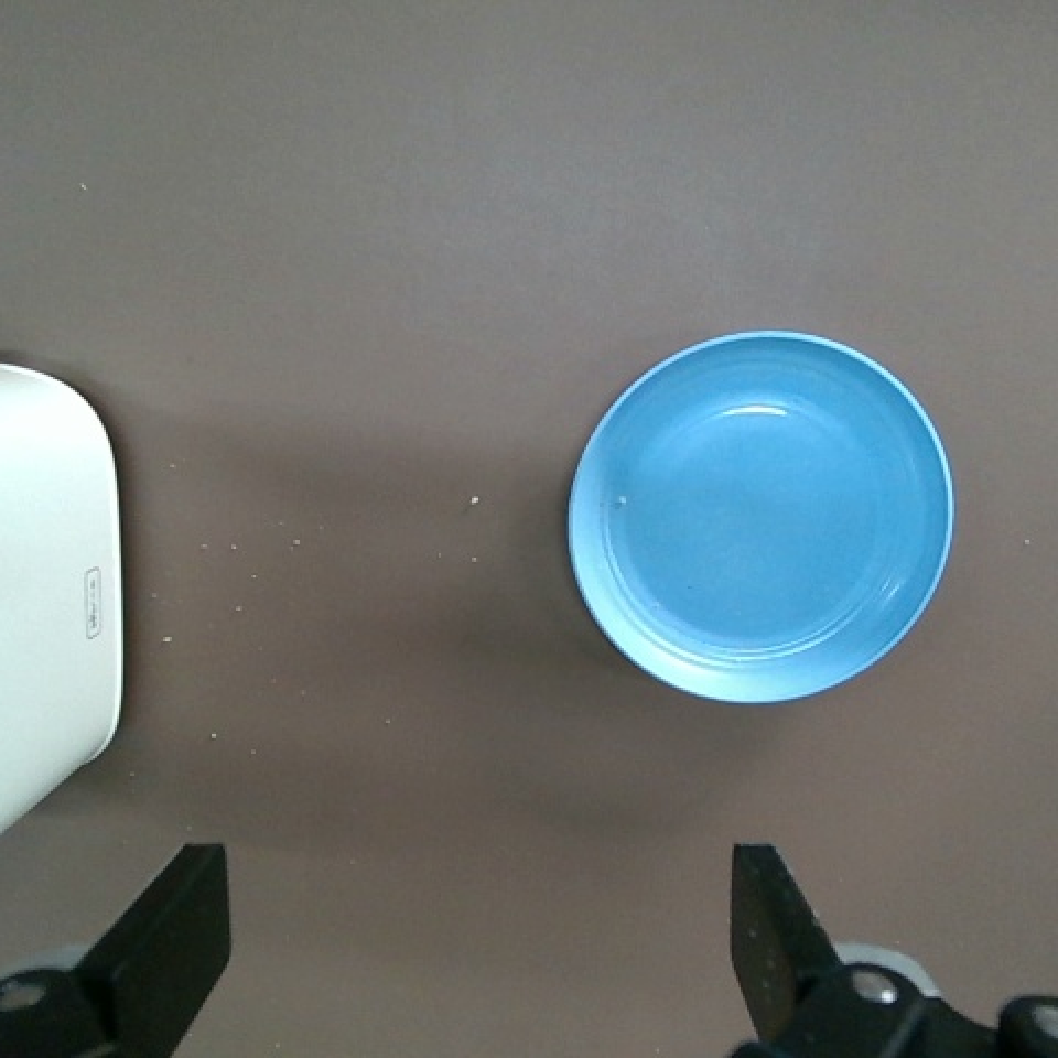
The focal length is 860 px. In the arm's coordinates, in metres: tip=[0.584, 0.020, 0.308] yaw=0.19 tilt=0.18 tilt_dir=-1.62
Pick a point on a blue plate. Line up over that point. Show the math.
Blue plate: pixel (761, 508)
Spot straight below the gripper: (541, 500)
Offset right in the picture ~ 0.118 m
Offset up in the picture ~ -0.003 m
Picture right, in the arm's axes = (cos(yaw), sin(yaw)) = (cos(0.19), sin(0.19)) = (0.982, 0.189)
Picture up, in the arm's axes = (-sin(yaw), cos(yaw)) = (-0.189, 0.982)
Move = offset right * picture right + offset up * picture up = 0.118 * (0.982, 0.189) + (-0.003) * (-0.189, 0.982) = (0.116, 0.019) m
Goal = tip + move = (0.584, 0.020) + (0.116, 0.019) = (0.700, 0.039) m
Length of the move = sqrt(0.116**2 + 0.019**2) = 0.118 m
Lined up before moving (within 0.02 m)? 0.118 >= 0.02, so no
